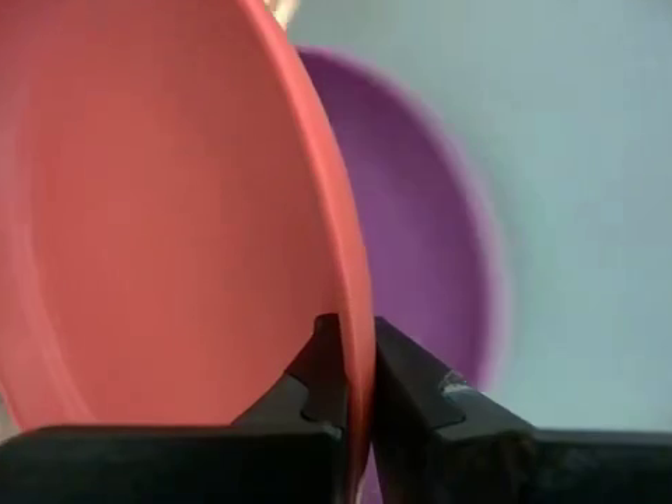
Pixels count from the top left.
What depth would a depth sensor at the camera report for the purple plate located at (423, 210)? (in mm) Roughly 212 mm
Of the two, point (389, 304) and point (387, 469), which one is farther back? Point (389, 304)
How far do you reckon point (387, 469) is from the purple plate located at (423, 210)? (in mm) Roughly 148 mm
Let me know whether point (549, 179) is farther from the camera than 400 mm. No
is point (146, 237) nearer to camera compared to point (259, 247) No
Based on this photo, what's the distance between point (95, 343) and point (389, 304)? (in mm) Roughly 128 mm
